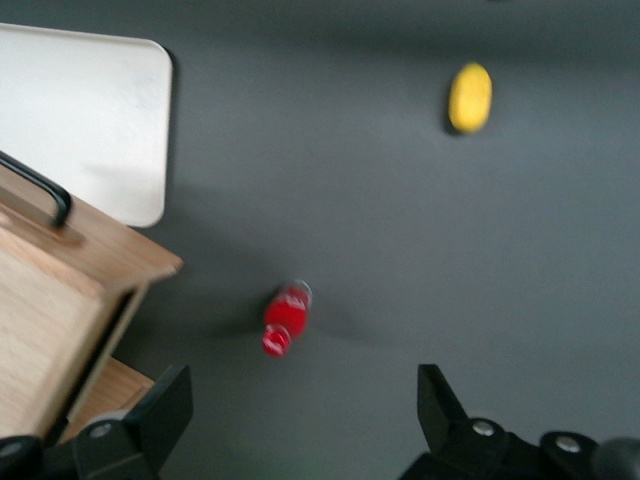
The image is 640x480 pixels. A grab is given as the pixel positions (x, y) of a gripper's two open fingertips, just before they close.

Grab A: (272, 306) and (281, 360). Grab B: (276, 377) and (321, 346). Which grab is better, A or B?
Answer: A

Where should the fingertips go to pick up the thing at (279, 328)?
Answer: [[251, 348], [309, 334]]

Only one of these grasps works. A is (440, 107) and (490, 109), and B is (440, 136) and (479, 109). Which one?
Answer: A

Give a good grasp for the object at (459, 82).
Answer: [[441, 113], [491, 87]]

